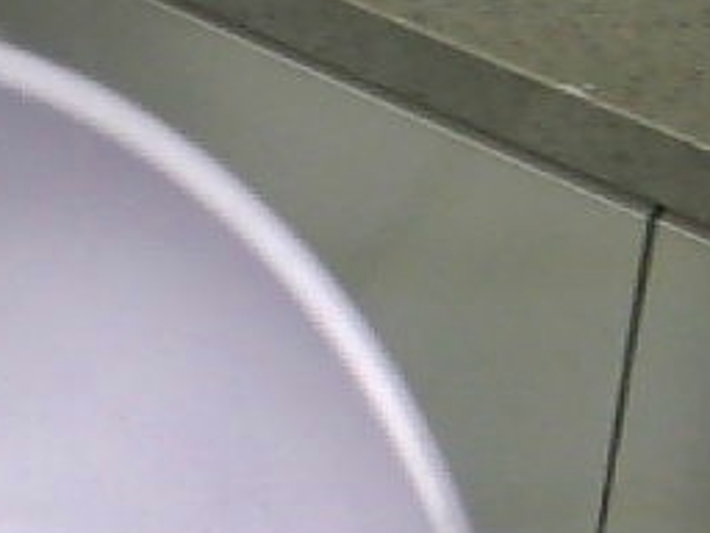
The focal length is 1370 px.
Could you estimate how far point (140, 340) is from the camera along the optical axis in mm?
158

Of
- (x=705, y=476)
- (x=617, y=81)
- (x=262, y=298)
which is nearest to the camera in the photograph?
(x=262, y=298)

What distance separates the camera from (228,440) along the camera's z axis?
0.16 m

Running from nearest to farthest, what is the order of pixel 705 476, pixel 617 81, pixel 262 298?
pixel 262 298 → pixel 617 81 → pixel 705 476

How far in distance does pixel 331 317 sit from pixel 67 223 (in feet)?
0.14

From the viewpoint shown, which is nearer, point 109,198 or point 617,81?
point 109,198

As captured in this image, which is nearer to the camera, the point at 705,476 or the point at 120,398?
the point at 120,398

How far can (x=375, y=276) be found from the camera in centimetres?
72.2

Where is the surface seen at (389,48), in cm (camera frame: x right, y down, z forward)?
(1.4, -8.8, 56.1)

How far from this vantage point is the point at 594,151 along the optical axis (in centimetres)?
52.9

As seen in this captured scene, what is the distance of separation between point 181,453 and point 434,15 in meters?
0.40

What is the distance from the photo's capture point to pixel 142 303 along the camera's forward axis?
6.11 inches

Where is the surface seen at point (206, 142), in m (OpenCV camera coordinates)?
(-0.073, -0.062, 0.707)

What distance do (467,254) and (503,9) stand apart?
154 millimetres

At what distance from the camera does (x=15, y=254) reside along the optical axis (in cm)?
15.8

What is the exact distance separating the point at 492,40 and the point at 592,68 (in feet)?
0.13

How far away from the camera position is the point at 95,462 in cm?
16.6

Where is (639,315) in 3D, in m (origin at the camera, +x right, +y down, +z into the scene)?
(0.121, 0.020, 0.577)

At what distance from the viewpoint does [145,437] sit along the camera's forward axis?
163 mm

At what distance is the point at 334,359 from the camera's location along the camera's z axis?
0.464ft

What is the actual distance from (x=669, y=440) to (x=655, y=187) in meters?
0.17

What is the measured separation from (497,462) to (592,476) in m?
0.08

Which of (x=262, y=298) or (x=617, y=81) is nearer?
(x=262, y=298)
